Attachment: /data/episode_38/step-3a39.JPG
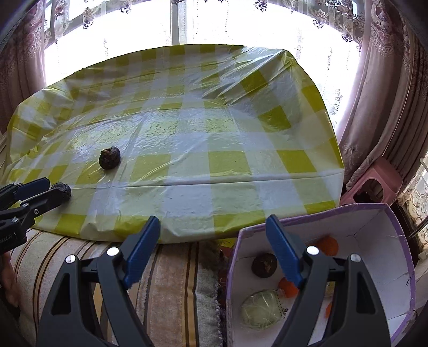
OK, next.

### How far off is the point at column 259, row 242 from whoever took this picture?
The depth is 7.7 inches.

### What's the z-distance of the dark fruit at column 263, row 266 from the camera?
Looks like 8.2 inches.

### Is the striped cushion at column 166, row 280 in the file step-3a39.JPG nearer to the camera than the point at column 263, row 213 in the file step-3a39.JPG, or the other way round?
It looks like the striped cushion at column 166, row 280 in the file step-3a39.JPG is nearer.

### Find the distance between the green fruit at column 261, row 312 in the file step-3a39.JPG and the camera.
Estimated at 5.8 inches.

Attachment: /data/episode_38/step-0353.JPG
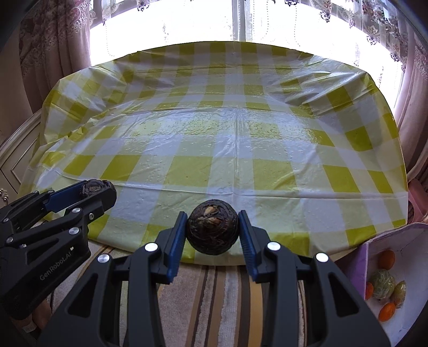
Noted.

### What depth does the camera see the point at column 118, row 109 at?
I'd estimate 15.8 inches.

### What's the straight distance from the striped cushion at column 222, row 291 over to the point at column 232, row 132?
Roughly 9.4 inches in a straight line.

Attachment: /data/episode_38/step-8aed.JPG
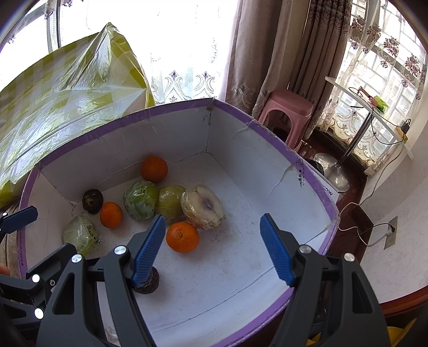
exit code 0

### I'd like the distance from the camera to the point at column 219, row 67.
Close to 34.8 inches.

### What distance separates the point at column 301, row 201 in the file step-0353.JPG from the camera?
Maybe 6.8 inches.

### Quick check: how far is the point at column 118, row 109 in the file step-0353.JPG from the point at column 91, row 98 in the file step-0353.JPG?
Best guess: 5.3 inches.

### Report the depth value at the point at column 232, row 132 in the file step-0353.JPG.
The point at column 232, row 132 in the file step-0353.JPG sits about 10.9 inches away.

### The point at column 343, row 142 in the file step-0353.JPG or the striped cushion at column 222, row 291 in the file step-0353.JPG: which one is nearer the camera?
The striped cushion at column 222, row 291 in the file step-0353.JPG is nearer.

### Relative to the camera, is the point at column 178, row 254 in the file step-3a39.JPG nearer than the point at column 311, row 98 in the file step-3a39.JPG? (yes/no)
Yes

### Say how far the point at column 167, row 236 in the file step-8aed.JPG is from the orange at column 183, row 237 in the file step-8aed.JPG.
About 0.9 inches.

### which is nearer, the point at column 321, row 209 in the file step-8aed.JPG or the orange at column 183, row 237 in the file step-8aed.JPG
The point at column 321, row 209 in the file step-8aed.JPG is nearer the lens.

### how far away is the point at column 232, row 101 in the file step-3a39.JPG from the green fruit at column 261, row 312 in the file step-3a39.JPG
About 16.5 inches apart.

